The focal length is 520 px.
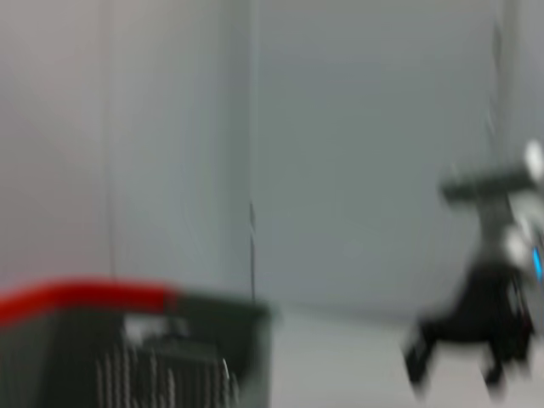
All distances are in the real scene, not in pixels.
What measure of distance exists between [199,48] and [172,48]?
7.0cm

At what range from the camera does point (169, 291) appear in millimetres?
505

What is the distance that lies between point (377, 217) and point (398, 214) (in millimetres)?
35

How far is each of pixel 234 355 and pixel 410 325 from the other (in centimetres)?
52.3

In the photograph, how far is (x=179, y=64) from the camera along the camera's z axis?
2.328ft

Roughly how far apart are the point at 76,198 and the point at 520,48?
680 millimetres

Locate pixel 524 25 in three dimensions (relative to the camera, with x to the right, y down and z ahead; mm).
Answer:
(390, -276, 792)

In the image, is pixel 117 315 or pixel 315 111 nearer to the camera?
pixel 117 315

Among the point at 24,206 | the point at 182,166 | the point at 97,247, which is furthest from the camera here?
the point at 182,166

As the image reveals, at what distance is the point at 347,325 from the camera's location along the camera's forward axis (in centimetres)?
93.3

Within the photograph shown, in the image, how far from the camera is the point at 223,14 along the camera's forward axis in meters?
0.810

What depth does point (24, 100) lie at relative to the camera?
18.94 inches

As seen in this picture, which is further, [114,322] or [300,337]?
[300,337]

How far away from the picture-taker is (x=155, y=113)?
0.669 m

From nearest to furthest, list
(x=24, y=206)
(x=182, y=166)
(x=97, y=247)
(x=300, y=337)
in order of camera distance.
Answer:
(x=24, y=206)
(x=97, y=247)
(x=182, y=166)
(x=300, y=337)

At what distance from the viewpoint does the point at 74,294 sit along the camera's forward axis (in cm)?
52.4

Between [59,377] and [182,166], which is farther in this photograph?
[182,166]

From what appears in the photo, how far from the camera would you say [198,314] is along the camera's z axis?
0.486 m

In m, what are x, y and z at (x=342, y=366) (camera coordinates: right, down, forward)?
(0.111, 0.235, 0.766)

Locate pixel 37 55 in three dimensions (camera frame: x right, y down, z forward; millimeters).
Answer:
(-215, -143, 491)

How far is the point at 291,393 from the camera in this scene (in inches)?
27.12

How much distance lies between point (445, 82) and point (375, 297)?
383mm

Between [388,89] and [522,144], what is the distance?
0.225m
